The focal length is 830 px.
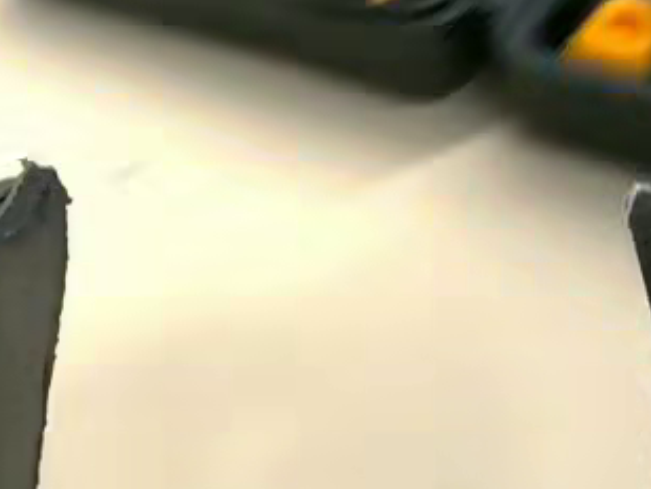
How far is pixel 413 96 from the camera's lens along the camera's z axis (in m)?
0.208

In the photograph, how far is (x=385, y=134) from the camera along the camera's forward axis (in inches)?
8.03

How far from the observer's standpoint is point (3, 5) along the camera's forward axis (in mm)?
302

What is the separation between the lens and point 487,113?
20.0 centimetres

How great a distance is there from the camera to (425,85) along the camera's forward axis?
196mm
